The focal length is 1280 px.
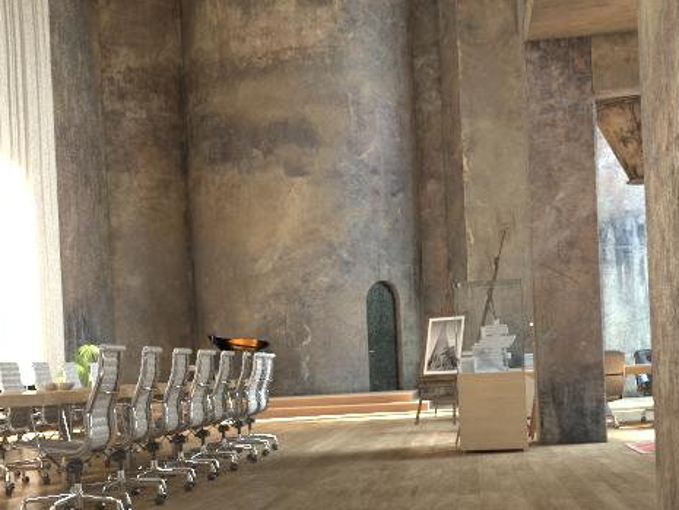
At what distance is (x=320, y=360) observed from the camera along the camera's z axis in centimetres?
2627

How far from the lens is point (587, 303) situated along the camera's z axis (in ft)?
41.2

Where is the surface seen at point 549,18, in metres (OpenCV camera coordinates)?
(1.84, -2.08, 12.04)

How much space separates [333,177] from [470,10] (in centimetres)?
730

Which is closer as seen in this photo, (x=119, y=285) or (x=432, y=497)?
(x=432, y=497)

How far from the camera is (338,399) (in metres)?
24.0

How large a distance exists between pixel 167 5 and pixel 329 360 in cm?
871

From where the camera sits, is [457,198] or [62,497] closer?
[62,497]

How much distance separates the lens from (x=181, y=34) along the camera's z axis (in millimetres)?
28872

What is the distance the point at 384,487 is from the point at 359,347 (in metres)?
17.8

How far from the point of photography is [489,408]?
38.3 feet

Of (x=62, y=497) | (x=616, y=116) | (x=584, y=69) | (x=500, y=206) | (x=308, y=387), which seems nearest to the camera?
(x=62, y=497)

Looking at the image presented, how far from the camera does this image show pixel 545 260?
1265 cm

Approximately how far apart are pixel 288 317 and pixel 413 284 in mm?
2966

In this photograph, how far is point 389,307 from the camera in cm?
2721

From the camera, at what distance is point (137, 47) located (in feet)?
91.5

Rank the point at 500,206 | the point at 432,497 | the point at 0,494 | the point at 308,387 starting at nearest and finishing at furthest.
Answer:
the point at 432,497 < the point at 0,494 < the point at 500,206 < the point at 308,387

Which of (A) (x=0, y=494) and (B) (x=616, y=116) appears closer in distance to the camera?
(A) (x=0, y=494)

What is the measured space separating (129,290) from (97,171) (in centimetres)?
260

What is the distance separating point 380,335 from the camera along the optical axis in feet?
88.6

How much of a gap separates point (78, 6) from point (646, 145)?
21561 millimetres

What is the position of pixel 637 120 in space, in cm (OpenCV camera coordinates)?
(468, -208, 2144)

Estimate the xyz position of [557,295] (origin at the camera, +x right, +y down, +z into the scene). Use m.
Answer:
(2.06, 0.41, 12.61)
